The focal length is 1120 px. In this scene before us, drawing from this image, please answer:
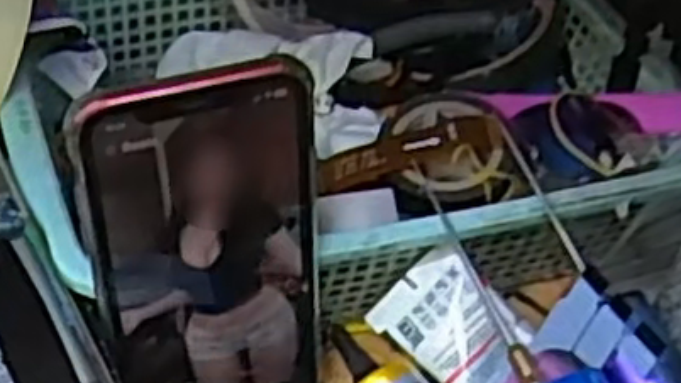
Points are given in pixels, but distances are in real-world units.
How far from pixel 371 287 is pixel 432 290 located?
24mm

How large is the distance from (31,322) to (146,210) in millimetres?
59

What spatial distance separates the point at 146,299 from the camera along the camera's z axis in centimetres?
37.0

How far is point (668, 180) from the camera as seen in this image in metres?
0.43

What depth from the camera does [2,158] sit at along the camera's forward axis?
418 mm

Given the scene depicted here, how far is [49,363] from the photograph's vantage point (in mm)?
357

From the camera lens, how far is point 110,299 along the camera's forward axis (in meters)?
0.37

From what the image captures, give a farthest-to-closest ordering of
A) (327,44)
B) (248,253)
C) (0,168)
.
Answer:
(327,44)
(0,168)
(248,253)

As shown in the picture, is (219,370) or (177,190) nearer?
(177,190)

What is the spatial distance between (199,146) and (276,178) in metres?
0.03

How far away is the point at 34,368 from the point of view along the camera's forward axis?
354 mm

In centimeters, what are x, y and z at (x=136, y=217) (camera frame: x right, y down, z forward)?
(-6.5, 0.8, 35.1)

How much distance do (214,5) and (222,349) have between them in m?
0.19

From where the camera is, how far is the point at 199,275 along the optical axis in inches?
14.69

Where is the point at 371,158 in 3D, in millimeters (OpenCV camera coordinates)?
(12, -13, 464)

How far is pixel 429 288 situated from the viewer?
0.43 metres

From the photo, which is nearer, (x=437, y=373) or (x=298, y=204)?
(x=298, y=204)

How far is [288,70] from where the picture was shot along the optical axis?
13.44 inches

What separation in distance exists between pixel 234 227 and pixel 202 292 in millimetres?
28

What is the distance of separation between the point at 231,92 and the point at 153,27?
198mm

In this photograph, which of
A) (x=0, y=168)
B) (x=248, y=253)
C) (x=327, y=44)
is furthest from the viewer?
(x=327, y=44)

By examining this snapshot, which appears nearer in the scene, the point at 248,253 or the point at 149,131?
the point at 149,131

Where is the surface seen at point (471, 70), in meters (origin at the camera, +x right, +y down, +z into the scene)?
(0.057, -0.054, 0.512)
